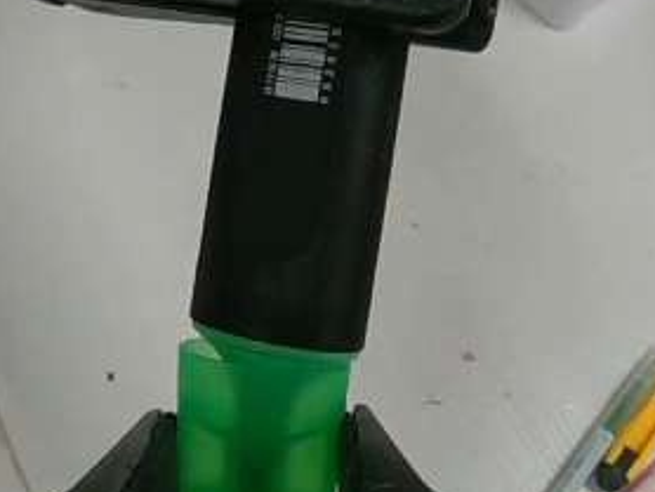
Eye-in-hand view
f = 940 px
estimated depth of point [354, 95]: 5.4 in
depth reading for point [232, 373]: 5.5 in
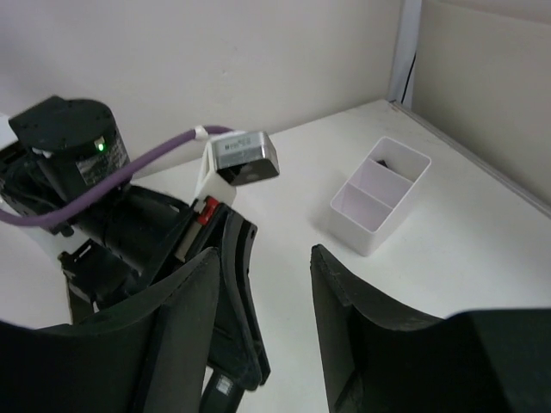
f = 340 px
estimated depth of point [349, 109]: 35.3 in
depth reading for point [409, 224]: 25.0 in
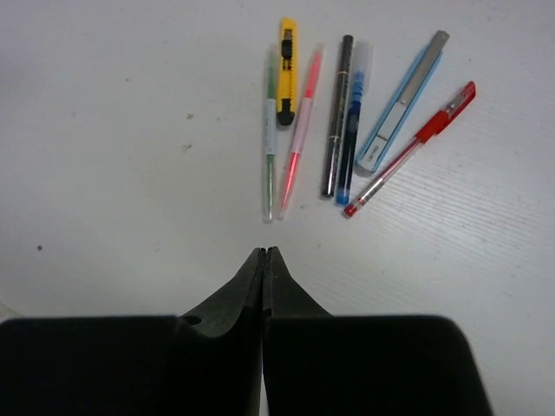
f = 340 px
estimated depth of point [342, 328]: 1.3 in
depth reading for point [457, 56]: 11.3 in
